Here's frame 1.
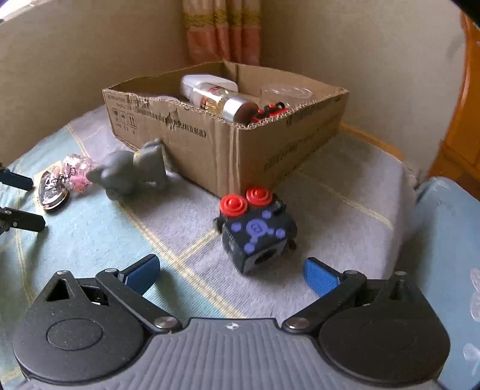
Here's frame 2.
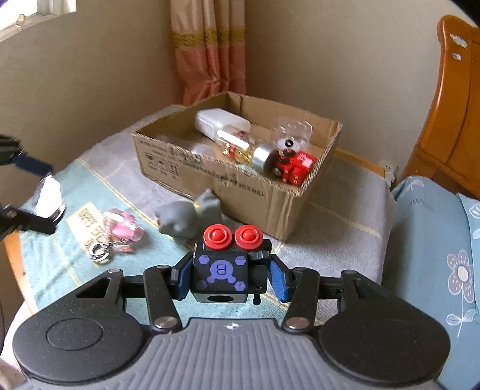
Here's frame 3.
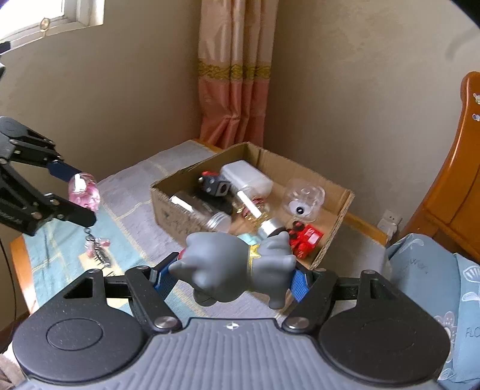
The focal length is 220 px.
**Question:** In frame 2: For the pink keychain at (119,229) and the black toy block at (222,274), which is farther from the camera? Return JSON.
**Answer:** {"result": "pink keychain"}

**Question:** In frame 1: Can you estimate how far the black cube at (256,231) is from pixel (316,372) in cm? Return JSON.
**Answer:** {"result_cm": 10.9}

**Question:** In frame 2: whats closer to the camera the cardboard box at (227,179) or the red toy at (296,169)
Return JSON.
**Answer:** {"result": "cardboard box"}

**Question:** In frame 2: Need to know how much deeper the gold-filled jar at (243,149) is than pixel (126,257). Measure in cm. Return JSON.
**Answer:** {"result_cm": 6.5}

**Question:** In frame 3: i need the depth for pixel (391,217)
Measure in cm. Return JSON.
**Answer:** {"result_cm": 80.2}

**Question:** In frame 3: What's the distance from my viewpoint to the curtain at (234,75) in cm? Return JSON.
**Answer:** {"result_cm": 61.5}

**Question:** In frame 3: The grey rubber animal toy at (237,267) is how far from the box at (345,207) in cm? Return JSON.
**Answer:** {"result_cm": 29.4}

